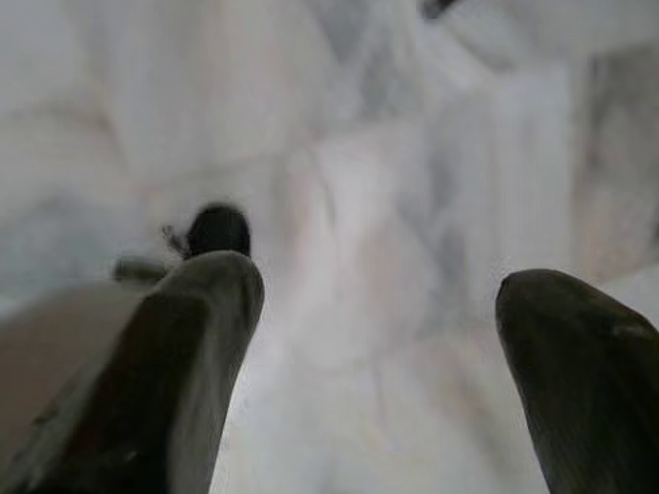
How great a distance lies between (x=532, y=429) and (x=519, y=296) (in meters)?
0.02

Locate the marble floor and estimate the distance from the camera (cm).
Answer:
[447, 136], 69.9 cm

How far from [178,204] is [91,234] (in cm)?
10.0

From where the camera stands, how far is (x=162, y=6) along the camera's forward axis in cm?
60.5

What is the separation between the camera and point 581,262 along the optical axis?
77.8cm

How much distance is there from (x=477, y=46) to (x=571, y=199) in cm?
25.3

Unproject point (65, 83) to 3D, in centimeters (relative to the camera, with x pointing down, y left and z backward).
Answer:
(-17.7, 28.4, -58.9)

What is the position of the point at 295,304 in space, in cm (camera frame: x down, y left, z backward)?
(7.1, 4.3, -67.1)

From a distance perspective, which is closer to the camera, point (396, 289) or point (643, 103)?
point (396, 289)

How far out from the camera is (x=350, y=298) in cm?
68.8

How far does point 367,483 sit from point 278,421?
15.3cm

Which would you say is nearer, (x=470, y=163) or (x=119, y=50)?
(x=119, y=50)

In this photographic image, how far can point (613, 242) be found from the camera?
799 mm

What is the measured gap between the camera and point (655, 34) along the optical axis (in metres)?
0.83

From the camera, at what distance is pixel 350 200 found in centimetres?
67.7

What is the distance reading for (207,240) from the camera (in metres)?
0.62

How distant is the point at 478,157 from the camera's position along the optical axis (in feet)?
2.34

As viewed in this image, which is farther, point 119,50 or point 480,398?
point 480,398
